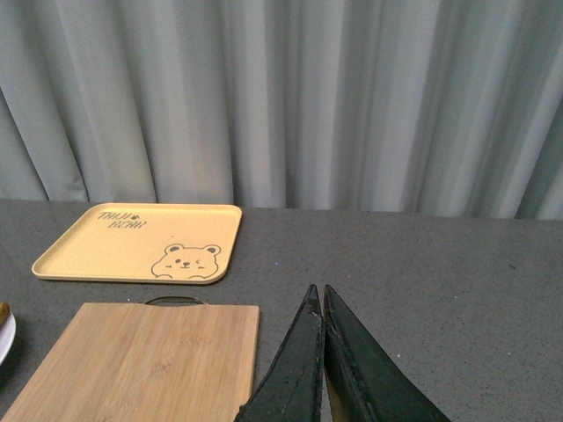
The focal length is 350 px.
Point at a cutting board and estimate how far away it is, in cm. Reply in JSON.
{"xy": [135, 362], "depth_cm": 38.9}
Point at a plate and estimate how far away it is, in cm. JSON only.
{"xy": [9, 329], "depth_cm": 41.1}
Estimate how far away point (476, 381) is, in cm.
37.8
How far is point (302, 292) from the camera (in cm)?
50.1
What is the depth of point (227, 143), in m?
0.671
